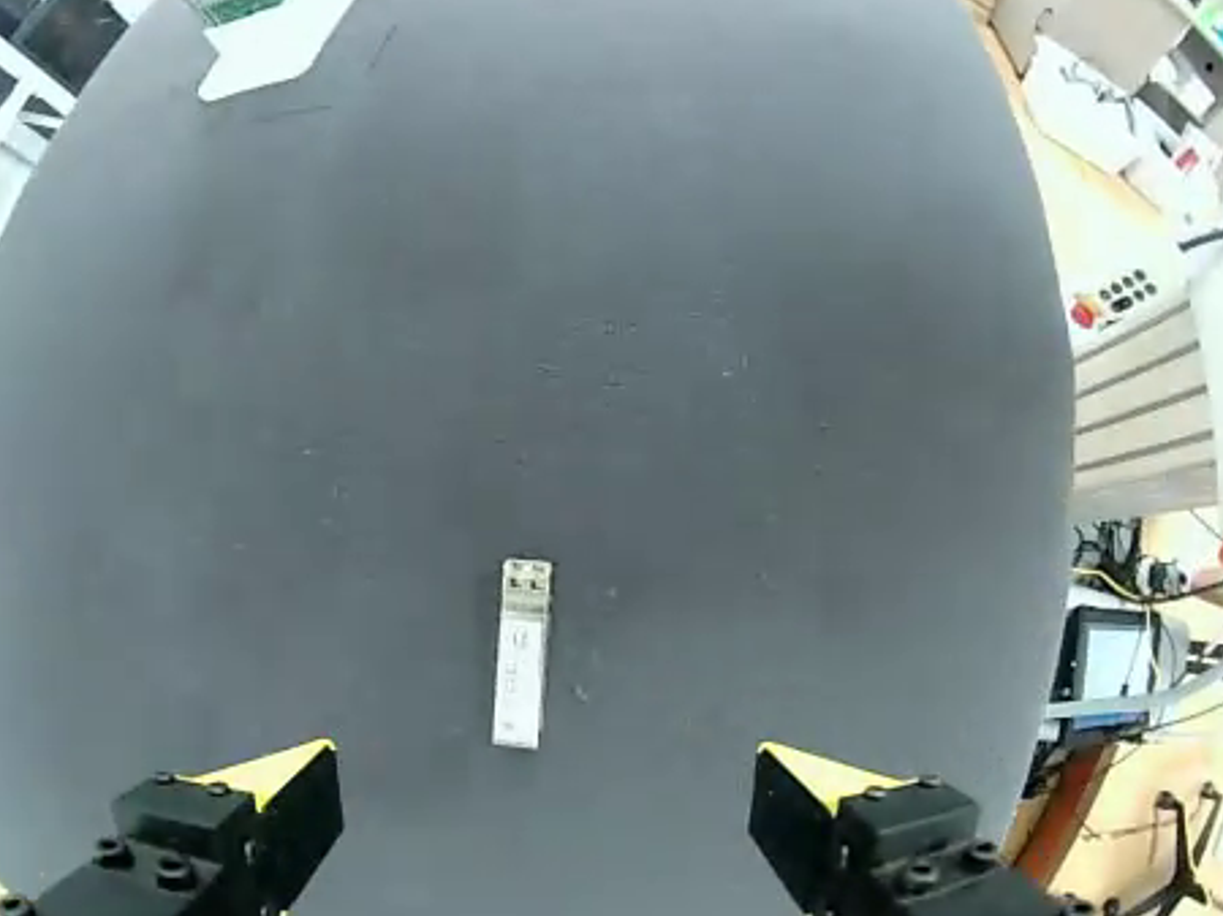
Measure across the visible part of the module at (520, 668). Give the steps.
Physical size ≈ 5.7 cm
Edges: (516, 745), (528, 558)
Apparent size = √((528 - 516)² + (745 - 558)²) = 187 px
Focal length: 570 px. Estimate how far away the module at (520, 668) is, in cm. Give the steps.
Depth = focal length × physical size / apparent size = 570 × 5.7 / 187 = 17.4 cm
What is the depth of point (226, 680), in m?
0.18
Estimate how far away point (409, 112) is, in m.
0.19
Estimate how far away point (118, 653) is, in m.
0.19
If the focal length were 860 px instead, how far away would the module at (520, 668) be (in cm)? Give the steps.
Depth = focal length × physical size / apparent size = 860 × 5.7 / 187 = 26.2 cm
